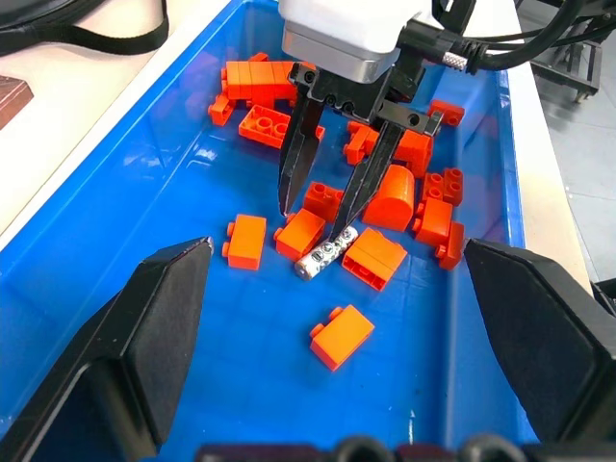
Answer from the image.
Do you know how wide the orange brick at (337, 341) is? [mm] Approximately 18 millimeters.
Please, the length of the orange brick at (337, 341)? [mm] Approximately 32 millimeters.
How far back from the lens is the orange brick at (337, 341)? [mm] Approximately 193 millimeters.
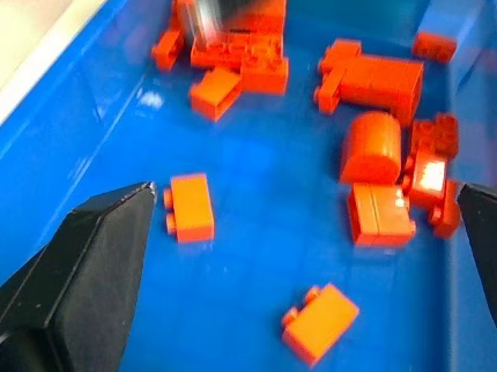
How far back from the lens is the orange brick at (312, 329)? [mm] Approximately 192 millimeters.
